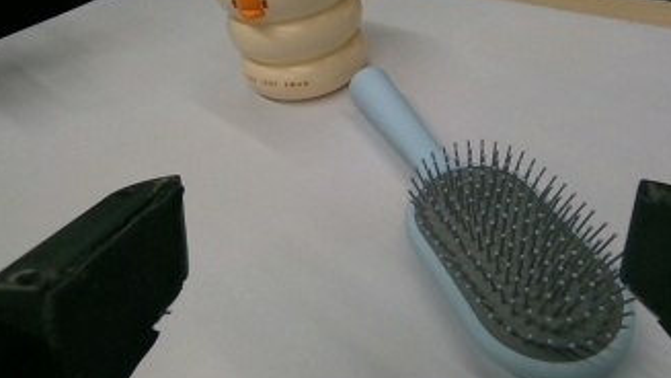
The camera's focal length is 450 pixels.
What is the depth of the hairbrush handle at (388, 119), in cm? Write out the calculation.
Actual size: about 2.5 cm
Endpoints: (377, 129), (408, 105)
Size in the image = sqrt((408 - 377)^2 + (129 - 105)^2) = 39 px
Depth = focal length * actual size / size in the image = 450 * 2.5 / 39 = 28.8 cm
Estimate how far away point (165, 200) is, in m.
0.077
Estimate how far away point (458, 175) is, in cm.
23.2
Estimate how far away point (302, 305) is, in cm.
21.5
